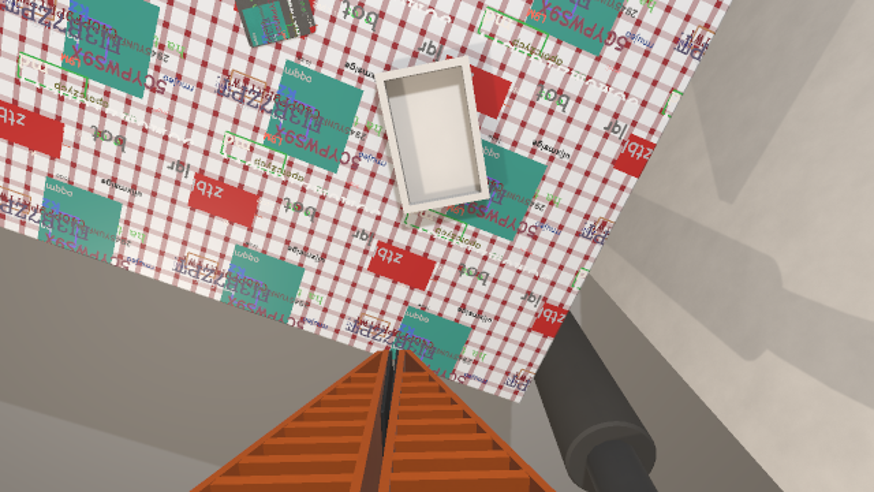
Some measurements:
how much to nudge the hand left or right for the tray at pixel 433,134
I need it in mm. 16 mm to the right or so.
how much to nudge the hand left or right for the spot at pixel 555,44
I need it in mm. 111 mm to the right or so.
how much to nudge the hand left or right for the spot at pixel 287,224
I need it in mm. 111 mm to the left or so.
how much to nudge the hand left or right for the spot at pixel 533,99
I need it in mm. 96 mm to the right or so.
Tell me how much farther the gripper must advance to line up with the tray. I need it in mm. It's 262 mm.
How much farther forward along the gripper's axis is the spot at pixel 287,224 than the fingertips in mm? That'd be 267 mm.
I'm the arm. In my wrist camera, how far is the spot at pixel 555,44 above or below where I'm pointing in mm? Move 117 mm up.
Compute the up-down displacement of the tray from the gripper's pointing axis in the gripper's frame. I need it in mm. Moving 49 mm up aligns it.
